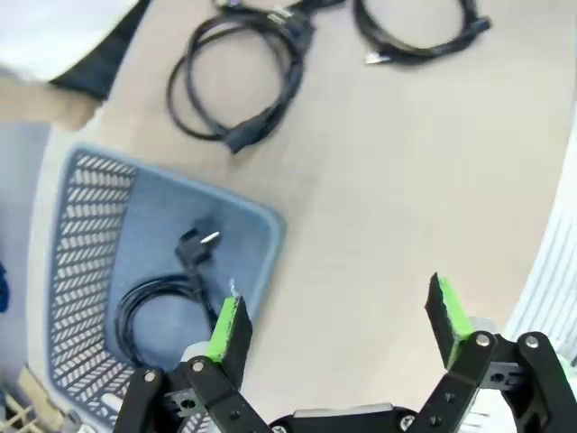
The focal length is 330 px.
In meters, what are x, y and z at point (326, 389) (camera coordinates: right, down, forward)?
(0.047, 0.210, 0.372)

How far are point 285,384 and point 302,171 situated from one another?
0.860ft

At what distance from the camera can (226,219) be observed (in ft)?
1.206

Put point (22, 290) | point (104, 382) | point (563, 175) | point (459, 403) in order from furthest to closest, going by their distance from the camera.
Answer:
1. point (22, 290)
2. point (104, 382)
3. point (563, 175)
4. point (459, 403)

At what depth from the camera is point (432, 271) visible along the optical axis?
0.345 meters

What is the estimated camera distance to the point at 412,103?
1.091 feet

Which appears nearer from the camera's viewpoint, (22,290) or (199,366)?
(199,366)

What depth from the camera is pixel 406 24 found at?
0.324 m

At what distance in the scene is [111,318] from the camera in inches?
15.93

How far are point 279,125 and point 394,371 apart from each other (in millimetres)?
323

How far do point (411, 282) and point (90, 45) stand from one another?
0.524m

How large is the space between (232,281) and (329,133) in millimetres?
202

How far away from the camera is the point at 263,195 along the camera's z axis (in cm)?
36.4

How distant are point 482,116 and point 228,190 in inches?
12.23

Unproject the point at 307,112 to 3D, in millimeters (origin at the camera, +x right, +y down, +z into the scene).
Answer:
(20, -121, 350)

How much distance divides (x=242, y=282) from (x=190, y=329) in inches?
3.87

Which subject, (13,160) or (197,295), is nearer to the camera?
(197,295)

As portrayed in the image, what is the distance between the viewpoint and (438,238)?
13.44 inches

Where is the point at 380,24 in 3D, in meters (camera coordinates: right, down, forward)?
(0.107, -0.232, 0.328)

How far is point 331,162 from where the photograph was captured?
0.351m

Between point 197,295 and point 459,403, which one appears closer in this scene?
point 459,403

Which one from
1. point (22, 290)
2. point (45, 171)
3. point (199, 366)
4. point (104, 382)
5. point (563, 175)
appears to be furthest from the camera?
point (22, 290)

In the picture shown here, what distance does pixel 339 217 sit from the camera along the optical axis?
35.4cm
